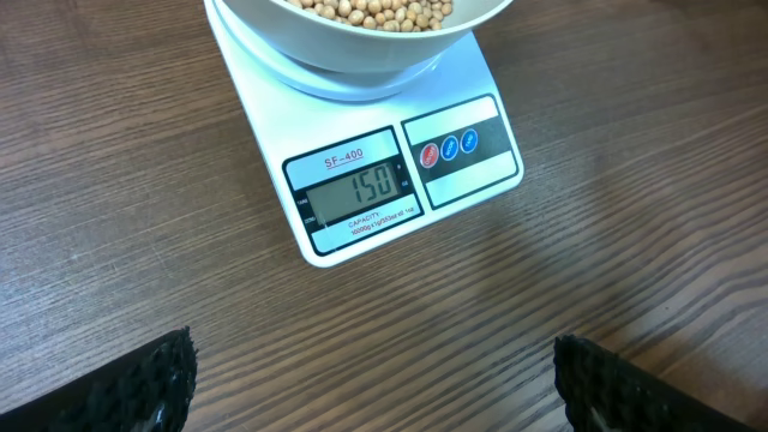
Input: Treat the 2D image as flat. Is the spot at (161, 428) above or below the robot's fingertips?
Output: below
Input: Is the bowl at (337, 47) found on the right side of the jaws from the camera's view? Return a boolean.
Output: false
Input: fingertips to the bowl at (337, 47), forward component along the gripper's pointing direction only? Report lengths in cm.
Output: 9.5 cm
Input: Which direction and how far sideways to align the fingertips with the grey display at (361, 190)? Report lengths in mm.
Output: left by 13 mm
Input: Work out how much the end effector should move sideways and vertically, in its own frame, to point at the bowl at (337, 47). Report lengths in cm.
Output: left by 1.8 cm; up by 6.5 cm
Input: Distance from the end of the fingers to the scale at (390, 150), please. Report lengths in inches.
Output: 5.8 in
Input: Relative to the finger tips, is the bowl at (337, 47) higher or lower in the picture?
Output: higher
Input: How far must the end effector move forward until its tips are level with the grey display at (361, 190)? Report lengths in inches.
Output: 5.2 in
